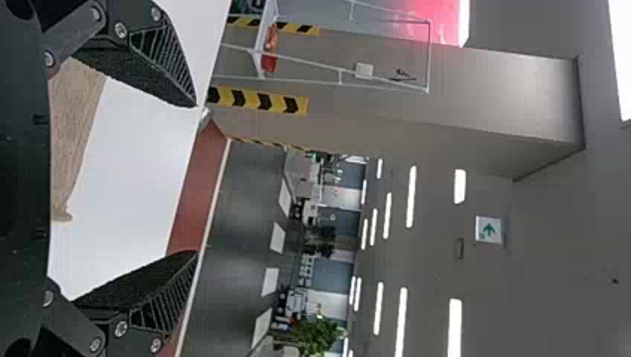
Camera distance of the point at (344,176)? Use metres. Roughly is fine. 13.9
depth of the point at (535,275)
Use metres. Roughly is fine. 2.5
Range to the point at (432,207)? Use metres. Roughly is fine. 5.3
What's the distance to the point at (521,301) from the camera position? Use metres. Roughly is fine. 2.6
Determine whether the point at (509,67) or the point at (490,165) is closer to the camera. point at (509,67)
Tell me the distance from the camera to the point at (213,174). Use metres. Roughly is fine. 2.9
